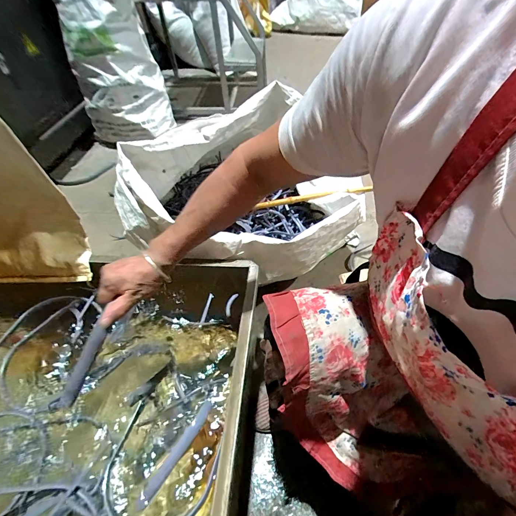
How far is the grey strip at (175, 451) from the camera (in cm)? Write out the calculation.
Opposite edges: (211, 403), (137, 507)
True size: about 21.1 cm
Apparent size = sqrt((211 - 137)^2 + (507 - 403)^2) = 128 px
Focal length: about 290 px
Distance = focal length * true size / apparent size = 290 * 21.1 / 128 = 47.8 cm
